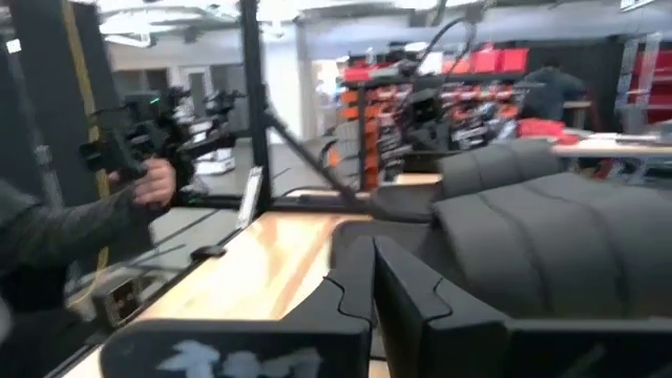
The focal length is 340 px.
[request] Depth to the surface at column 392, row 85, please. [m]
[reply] Close to 2.22 meters.
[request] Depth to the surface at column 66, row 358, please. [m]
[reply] Close to 0.35 meters.
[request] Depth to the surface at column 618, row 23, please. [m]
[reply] Close to 3.50 meters.
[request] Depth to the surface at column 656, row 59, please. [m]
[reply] Close to 3.25 meters.
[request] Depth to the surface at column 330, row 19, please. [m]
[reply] Close to 4.37 meters.
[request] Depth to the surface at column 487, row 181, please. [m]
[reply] Close to 0.21 meters.
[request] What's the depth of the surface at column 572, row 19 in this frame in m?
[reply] Close to 3.62 meters.
